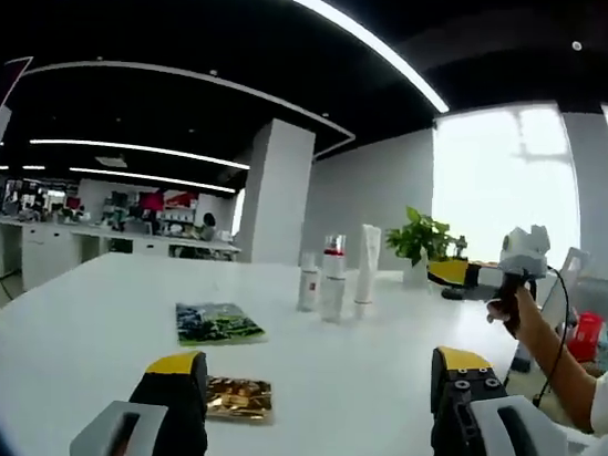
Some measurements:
(1) Quick one: depth of point 322,217? I need it in centimetres.
Solution: Roughly 396 cm
(2) the depth at point 408,64? I need it in centimetres.
Solution: Roughly 153 cm
(3) I want the one farther from the camera, point 141,214 or point 329,325.
Solution: Point 141,214
(4) Work out how far point 141,306 is from the camera's viewpoint. I need it in centimetres.
Solution: Roughly 32 cm
(5) In this picture, how far from the camera is point 331,422? I need it in centimetres.
Solution: Roughly 14 cm
